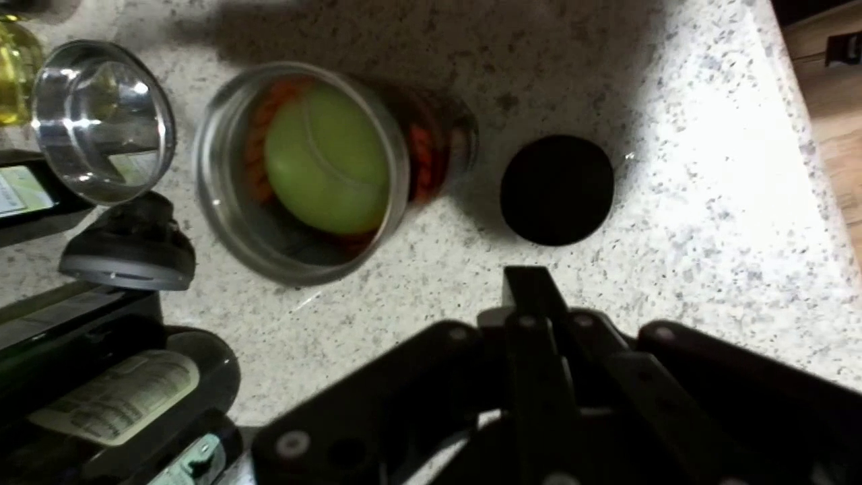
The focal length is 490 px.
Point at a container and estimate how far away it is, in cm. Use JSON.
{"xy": [294, 113], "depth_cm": 18.4}
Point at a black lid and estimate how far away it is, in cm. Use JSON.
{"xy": [557, 179], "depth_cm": 34.8}
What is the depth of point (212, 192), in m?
0.18
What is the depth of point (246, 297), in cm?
44.9
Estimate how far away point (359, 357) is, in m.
0.43
